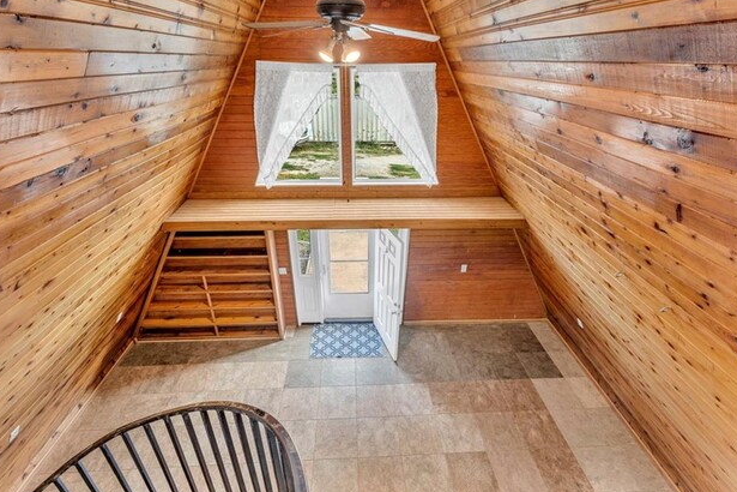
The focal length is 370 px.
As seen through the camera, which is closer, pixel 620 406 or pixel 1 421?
pixel 1 421

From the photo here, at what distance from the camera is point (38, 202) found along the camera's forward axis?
4.61 feet

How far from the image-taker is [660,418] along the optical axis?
2.80m

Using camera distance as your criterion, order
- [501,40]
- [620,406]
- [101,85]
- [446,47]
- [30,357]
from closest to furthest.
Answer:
[101,85]
[501,40]
[30,357]
[446,47]
[620,406]

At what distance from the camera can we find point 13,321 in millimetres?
1767

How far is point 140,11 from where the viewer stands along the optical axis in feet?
4.50

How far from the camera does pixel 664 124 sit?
1195 millimetres

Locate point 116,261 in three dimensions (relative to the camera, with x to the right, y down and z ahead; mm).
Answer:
(-1866, 111, 2726)

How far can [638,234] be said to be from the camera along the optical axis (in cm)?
173

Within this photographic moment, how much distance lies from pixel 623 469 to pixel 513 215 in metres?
2.34

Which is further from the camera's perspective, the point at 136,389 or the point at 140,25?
the point at 136,389

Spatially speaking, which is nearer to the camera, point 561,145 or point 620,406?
point 561,145

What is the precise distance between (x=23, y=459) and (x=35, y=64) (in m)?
3.37

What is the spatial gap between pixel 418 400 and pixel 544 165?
2620mm

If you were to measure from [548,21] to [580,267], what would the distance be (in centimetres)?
194

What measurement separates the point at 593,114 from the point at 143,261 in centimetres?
368

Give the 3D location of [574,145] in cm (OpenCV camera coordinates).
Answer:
(100, -49, 180)

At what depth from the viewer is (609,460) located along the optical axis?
320cm

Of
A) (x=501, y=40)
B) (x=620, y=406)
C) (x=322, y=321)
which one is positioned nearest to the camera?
(x=501, y=40)

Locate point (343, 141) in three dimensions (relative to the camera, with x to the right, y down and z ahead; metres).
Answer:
(-0.25, -1.03, 3.60)

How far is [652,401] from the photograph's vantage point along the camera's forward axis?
2.82 m

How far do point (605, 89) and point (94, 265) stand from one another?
9.54 ft

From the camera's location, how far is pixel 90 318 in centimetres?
293
